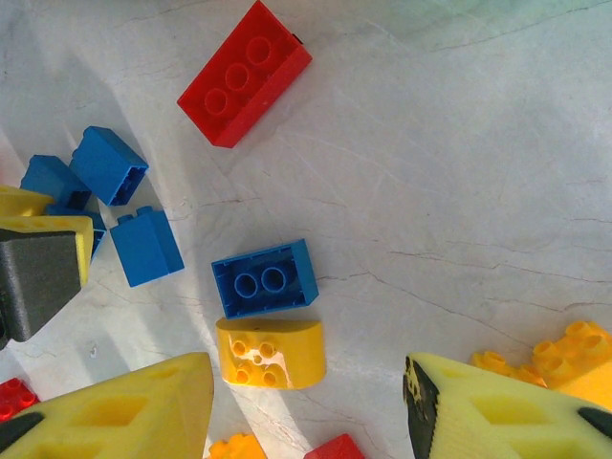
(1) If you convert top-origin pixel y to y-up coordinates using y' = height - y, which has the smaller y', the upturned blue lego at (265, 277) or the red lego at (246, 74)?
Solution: The upturned blue lego
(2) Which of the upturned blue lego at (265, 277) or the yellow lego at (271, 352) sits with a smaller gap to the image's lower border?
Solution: The yellow lego
